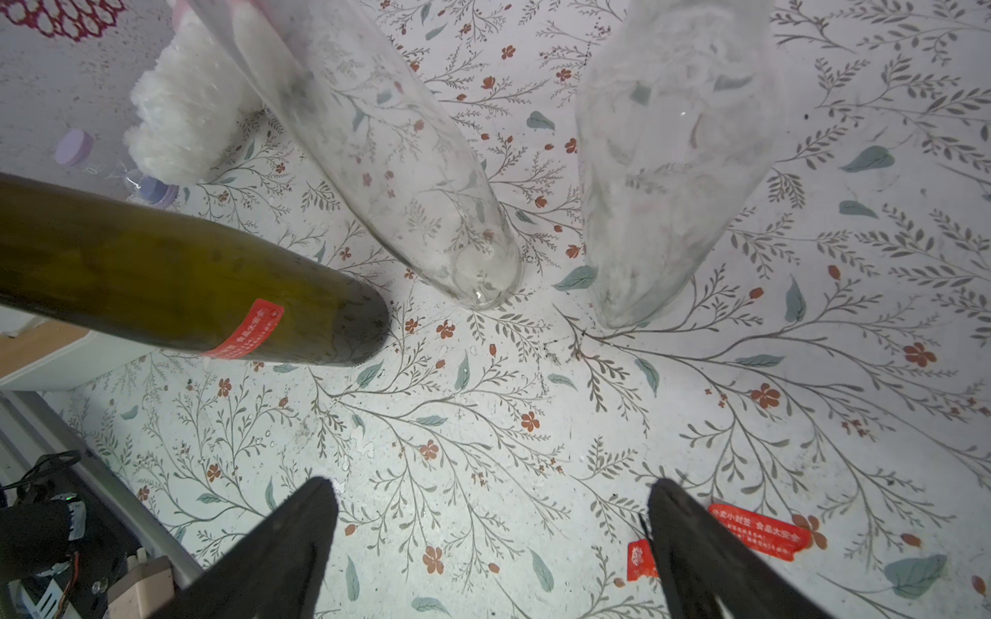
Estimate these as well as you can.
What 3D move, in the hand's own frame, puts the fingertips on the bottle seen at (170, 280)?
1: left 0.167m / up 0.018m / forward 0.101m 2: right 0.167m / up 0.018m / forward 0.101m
1: left 0.167m / up 0.018m / forward 0.101m

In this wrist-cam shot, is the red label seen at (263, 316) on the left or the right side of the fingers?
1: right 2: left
2: left

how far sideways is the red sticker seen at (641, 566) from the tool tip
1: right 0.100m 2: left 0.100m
1: right 0.100m

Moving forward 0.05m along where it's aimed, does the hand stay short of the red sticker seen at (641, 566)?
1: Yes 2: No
1: Yes

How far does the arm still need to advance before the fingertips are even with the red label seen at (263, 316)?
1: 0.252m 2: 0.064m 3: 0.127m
3: 0.127m

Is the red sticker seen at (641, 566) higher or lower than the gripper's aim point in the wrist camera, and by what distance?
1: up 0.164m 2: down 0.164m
2: down 0.164m

